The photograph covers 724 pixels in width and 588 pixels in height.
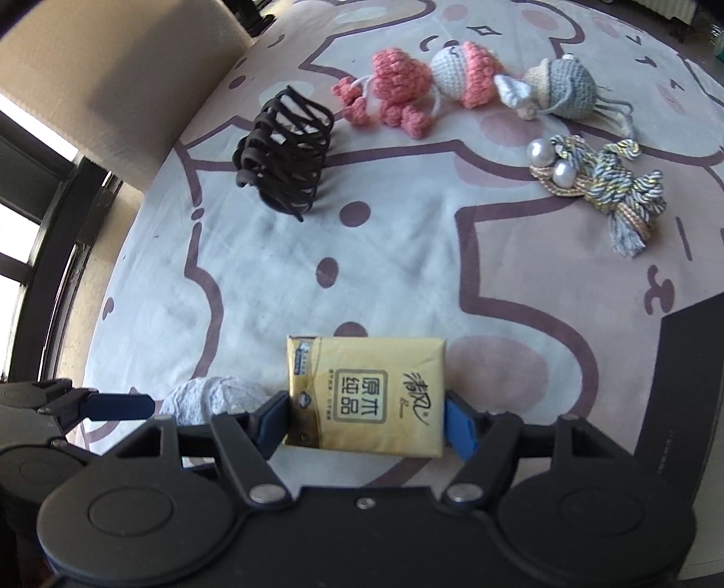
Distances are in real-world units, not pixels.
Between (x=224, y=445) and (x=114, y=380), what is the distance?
252mm

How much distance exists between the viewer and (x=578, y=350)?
0.164m

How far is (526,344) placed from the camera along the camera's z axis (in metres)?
0.172

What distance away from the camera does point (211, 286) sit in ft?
0.739

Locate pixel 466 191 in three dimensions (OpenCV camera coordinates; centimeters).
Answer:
(6.2, -7.8, 19.8)

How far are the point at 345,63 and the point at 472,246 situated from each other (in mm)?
228

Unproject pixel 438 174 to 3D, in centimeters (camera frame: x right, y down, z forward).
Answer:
(4.6, -9.1, 20.4)

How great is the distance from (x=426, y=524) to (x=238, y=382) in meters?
0.151

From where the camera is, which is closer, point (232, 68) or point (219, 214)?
point (219, 214)

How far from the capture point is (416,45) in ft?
0.814

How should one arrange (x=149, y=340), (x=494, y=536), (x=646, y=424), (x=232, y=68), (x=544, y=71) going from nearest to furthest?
(x=494, y=536) → (x=646, y=424) → (x=544, y=71) → (x=149, y=340) → (x=232, y=68)

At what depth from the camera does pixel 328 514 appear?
2.03 inches

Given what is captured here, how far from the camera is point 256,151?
0.173m

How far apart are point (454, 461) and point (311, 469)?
82 mm

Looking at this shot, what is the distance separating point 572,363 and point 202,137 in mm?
372

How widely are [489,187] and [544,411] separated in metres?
0.140

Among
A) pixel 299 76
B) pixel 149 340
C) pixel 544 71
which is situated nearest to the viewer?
pixel 544 71

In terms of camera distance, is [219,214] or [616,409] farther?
[219,214]

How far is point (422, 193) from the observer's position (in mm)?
204

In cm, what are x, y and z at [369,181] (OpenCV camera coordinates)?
(0.1, -8.9, 21.5)

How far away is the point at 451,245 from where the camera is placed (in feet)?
0.632

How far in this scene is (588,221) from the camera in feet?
0.584

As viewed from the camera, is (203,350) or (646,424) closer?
(646,424)
